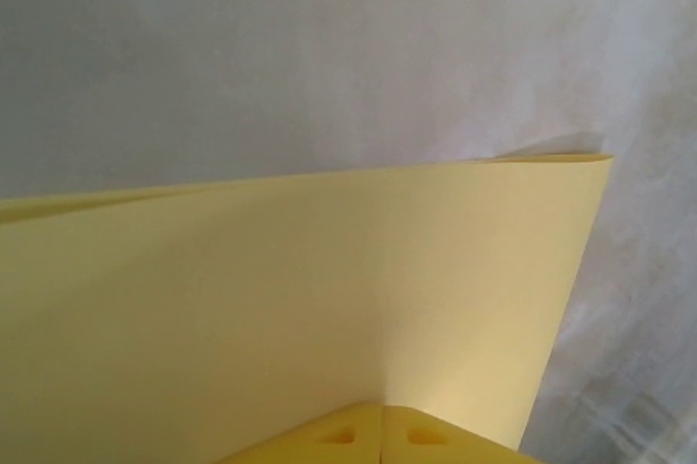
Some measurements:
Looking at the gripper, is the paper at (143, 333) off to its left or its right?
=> Pretty sure it's left.
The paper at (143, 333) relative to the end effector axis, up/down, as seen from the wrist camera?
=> Nudge it 36mm up.
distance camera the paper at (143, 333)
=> I'd estimate 59mm.
